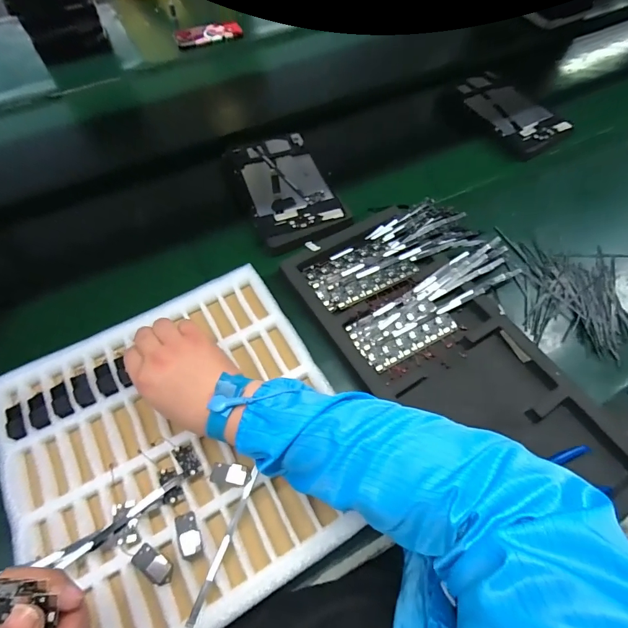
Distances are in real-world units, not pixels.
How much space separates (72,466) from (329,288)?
37.2 centimetres

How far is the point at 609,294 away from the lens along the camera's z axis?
57.3cm

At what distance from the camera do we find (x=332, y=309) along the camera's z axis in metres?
0.539

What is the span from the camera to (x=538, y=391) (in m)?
0.492

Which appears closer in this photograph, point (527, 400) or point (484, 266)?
point (527, 400)

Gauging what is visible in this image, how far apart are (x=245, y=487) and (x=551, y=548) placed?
0.881ft

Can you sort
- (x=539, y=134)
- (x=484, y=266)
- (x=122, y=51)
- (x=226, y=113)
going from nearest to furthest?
(x=484, y=266), (x=539, y=134), (x=122, y=51), (x=226, y=113)

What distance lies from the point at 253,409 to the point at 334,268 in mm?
278

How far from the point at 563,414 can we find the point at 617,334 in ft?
0.548

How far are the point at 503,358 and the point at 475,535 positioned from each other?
12.73 inches

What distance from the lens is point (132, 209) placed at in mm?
1243

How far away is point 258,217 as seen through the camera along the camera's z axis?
636mm

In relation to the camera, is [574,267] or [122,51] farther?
[122,51]

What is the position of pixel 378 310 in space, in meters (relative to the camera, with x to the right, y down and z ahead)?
(0.092, -0.005, 0.545)

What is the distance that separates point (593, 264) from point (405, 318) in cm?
33.3

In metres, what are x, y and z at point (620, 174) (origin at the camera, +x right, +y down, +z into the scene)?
(0.596, -0.271, 0.740)

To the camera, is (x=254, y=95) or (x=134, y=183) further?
(x=254, y=95)

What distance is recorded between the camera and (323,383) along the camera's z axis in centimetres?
43.9

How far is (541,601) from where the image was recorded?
199 mm

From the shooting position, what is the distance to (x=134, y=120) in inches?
43.43

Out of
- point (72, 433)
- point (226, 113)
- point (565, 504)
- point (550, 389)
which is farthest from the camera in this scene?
point (226, 113)

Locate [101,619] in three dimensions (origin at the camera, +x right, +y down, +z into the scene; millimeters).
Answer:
(-193, 276, 345)

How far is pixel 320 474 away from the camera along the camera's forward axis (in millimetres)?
317
